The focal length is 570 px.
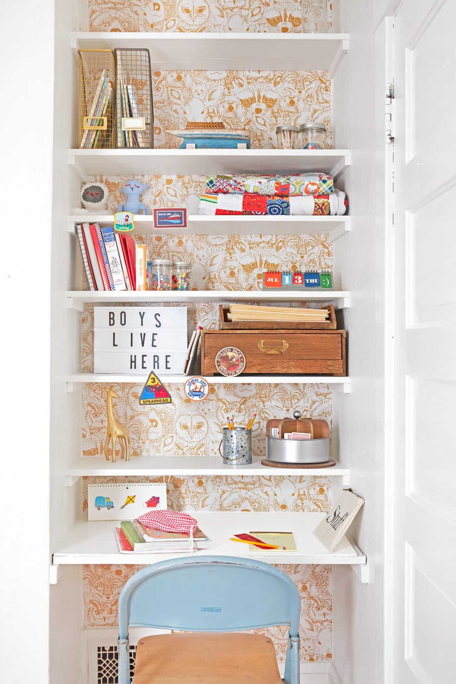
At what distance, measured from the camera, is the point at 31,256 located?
1.72 m

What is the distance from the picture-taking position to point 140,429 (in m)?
2.19

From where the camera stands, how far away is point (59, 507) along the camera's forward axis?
182 centimetres

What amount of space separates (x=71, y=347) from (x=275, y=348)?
72 cm

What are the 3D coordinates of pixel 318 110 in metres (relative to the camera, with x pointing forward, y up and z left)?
(2.23, 0.90, -0.35)

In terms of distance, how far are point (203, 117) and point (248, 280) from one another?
26.1 inches

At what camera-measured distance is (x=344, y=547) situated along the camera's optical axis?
1792 millimetres

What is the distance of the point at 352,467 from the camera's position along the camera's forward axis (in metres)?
1.92

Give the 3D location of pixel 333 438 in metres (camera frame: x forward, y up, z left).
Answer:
(2.21, -0.37, -0.41)

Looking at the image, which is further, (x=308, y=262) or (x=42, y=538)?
(x=308, y=262)

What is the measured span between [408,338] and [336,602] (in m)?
1.24

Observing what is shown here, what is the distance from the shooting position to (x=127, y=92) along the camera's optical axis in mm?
1972

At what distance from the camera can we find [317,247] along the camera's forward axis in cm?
222

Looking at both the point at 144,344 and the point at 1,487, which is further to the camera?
the point at 144,344

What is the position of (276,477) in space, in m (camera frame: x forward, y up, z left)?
(2.21, -0.52, -0.19)

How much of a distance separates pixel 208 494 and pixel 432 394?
117 centimetres

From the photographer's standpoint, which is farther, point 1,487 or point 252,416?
point 252,416

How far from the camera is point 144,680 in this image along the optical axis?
4.45 feet

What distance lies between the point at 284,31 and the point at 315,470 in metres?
1.67

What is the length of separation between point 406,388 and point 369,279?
1.37ft

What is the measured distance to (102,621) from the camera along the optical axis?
2.19m
